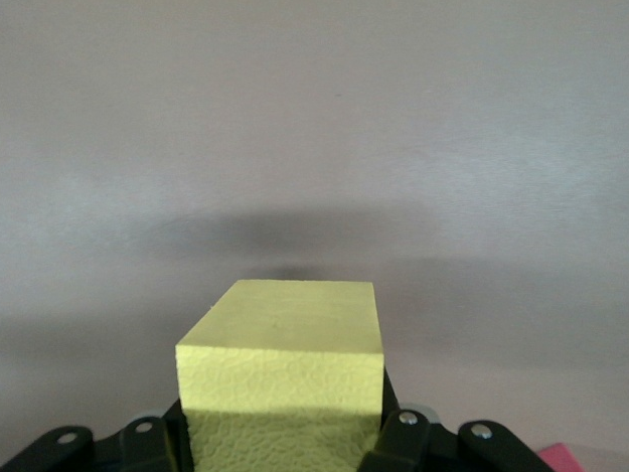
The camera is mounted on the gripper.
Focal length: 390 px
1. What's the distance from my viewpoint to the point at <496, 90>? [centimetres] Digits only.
23.9
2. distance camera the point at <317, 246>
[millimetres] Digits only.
267
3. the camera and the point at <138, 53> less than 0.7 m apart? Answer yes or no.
Yes
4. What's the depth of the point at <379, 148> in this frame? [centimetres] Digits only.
25.5
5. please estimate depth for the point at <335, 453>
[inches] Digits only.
4.3
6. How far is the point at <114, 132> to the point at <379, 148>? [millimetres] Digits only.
195
